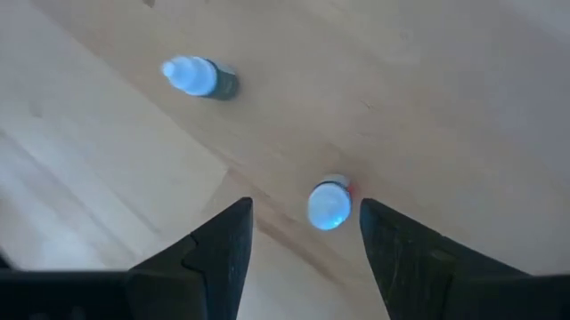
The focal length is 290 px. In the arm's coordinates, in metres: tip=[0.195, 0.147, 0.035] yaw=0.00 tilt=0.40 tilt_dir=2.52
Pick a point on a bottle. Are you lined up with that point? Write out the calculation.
Bottle: at (199, 76)
Spot straight below the gripper: (313, 203)
Offset right in the picture ≈ -0.052 m
Offset up in the picture ≈ 0.051 m
Picture right, in the arm's axes = (cos(yaw), sin(yaw)) = (cos(0.00), sin(0.00)) = (1.000, 0.000)
Picture up, in the arm's axes = (-sin(yaw), cos(yaw)) = (0.000, 1.000)
Move = offset right × picture right + offset up × picture up = -0.052 × (1.000, 0.000) + 0.051 × (0.000, 1.000) = (-0.052, 0.051) m
Target = tip + move = (0.195, 0.147) + (-0.052, 0.051) = (0.143, 0.198) m
Distance to move = √((-0.052)² + 0.051²) = 0.073 m
Lined up (within 0.02 m)? 0.073 ≥ 0.02, so no
